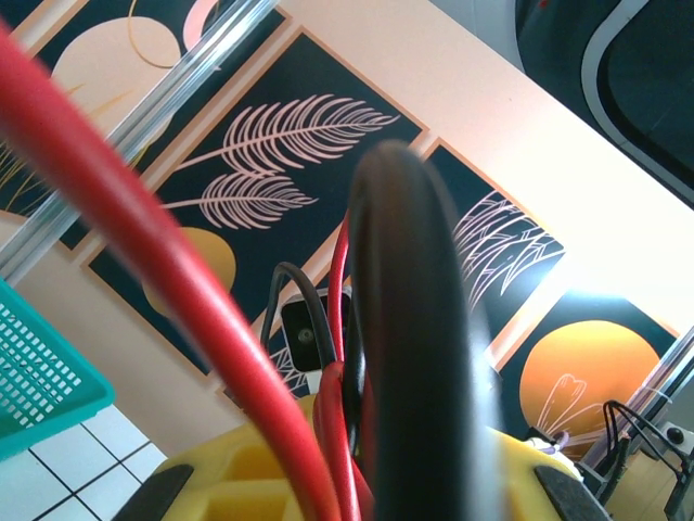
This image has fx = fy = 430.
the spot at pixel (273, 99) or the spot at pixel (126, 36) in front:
spot at pixel (126, 36)
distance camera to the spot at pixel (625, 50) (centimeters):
207.1
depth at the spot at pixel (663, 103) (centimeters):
206.7
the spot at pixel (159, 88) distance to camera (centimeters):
79.6
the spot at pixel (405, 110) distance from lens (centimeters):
81.1
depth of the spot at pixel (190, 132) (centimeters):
82.0
